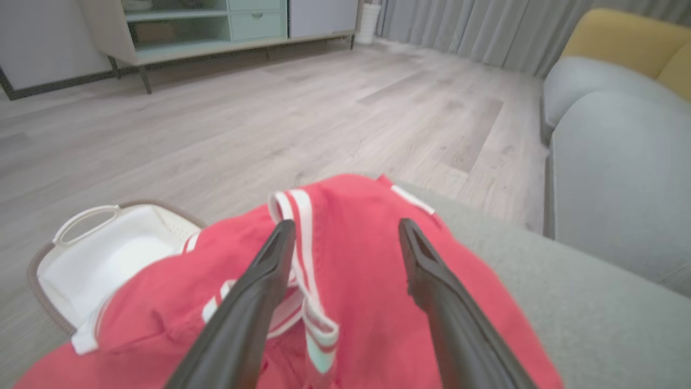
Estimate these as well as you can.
The camera sees the pale plank floor at pixel [270, 119] at a depth of 123cm.
The camera depth at the surface at [466, 89] is 201cm.
In this image, the depth of the surface at [107, 106] is roughly 119cm.
Seen from the camera, the surface at [141, 136] lies at a depth of 101cm.
